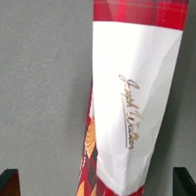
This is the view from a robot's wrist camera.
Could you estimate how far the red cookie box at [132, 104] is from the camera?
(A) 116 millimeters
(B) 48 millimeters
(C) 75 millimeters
A
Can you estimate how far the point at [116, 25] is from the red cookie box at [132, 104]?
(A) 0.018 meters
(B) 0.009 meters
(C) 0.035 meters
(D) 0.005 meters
C
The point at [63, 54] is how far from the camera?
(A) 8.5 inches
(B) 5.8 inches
A
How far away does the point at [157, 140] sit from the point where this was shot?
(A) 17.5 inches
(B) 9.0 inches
B
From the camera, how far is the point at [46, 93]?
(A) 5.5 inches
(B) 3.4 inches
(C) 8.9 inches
C
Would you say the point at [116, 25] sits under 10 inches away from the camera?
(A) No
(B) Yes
B
